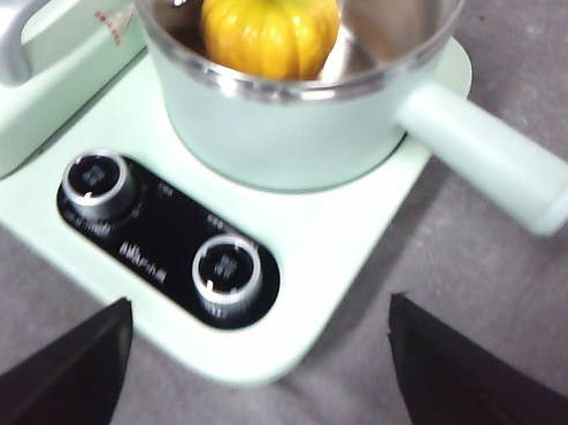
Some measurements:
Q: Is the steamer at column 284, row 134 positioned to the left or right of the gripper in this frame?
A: It's right for the steamer at column 284, row 134.
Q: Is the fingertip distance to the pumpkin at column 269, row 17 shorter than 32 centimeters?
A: Yes.
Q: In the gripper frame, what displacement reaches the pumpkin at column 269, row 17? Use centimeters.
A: You'd move 0.5 centimeters to the right, 5.7 centimeters up and 19.0 centimeters forward.
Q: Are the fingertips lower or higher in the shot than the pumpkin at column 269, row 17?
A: In the shot, the fingertips appear lower than the pumpkin at column 269, row 17.
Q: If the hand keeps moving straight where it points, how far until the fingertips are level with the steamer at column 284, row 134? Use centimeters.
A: Still 12.5 centimeters.
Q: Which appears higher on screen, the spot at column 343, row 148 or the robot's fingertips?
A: The spot at column 343, row 148 is higher in the frame.
